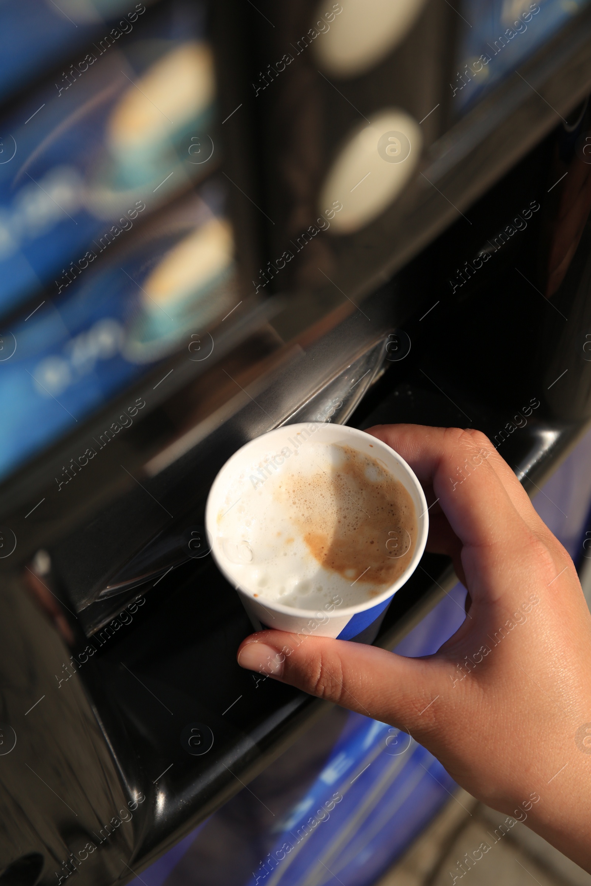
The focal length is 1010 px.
[INFO] the point at <124, 243> compared to the cup rim located at <335, 611>, nearer: The point at <124, 243>
[INFO] the white paper cup located at <274, 610> compared to the point at <369, 259>, nearer: The point at <369, 259>
[INFO] the point at <29, 296> compared to the coffee foam located at <316, 527>, nearer: The point at <29, 296>
[INFO] measured depth of the point at <522, 425>: 17 inches
